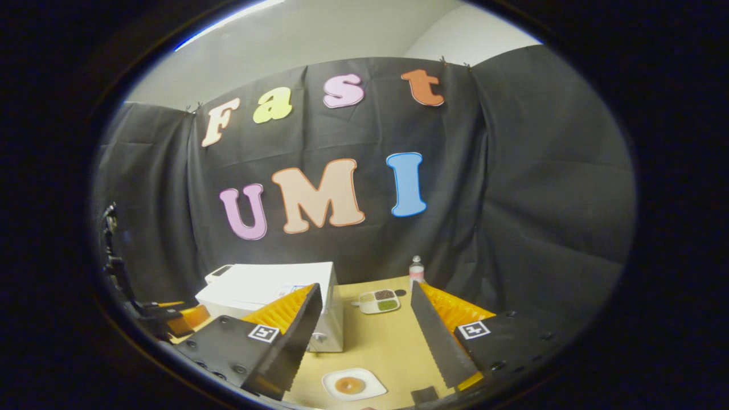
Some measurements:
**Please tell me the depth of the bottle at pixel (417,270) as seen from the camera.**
67.5 centimetres

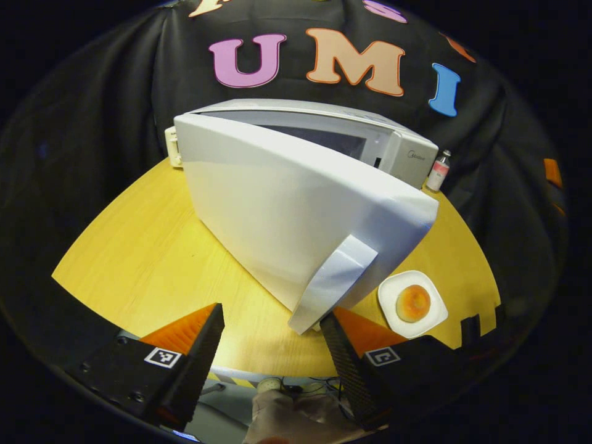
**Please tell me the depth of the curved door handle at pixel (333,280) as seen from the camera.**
10.3 centimetres

